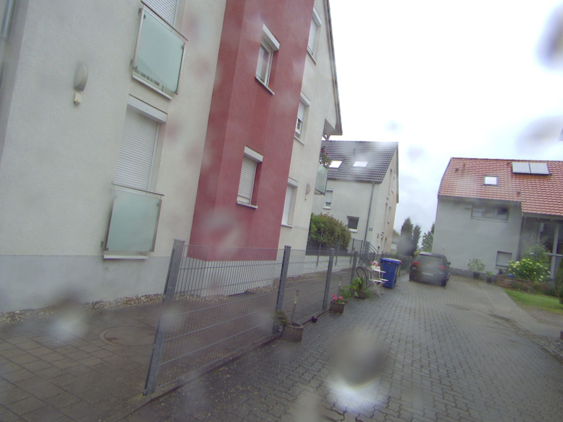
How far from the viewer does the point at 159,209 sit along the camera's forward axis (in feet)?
20.6

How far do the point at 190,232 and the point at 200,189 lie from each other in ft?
2.91

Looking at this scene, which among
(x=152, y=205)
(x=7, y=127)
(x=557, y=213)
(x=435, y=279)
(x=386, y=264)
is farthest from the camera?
(x=557, y=213)

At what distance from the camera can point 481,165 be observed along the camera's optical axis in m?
30.4

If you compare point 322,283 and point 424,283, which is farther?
point 424,283

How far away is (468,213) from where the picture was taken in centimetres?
2683

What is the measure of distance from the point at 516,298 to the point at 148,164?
57.7 feet

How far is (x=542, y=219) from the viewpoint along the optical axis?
2389 cm

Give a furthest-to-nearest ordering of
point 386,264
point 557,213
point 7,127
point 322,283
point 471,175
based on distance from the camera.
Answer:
point 471,175 → point 557,213 → point 386,264 → point 322,283 → point 7,127

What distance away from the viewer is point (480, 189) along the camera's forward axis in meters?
27.0

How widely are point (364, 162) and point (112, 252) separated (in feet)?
81.5

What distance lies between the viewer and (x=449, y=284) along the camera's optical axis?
18160 millimetres

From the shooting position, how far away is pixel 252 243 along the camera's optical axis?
8.65 m

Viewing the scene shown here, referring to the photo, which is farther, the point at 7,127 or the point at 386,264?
the point at 386,264

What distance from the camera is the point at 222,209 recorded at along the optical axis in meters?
7.32

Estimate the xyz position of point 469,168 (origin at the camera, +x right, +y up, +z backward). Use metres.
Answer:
(15.98, 3.46, -30.16)

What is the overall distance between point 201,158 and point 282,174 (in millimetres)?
2936

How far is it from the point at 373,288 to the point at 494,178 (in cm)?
2412

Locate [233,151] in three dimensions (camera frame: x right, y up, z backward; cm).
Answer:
(-104, 124, -753)

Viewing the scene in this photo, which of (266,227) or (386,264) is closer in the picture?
(266,227)

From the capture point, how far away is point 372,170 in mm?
26651

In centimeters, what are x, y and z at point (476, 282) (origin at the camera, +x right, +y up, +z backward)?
(1164, -414, -2101)

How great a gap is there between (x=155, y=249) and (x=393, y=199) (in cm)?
2819
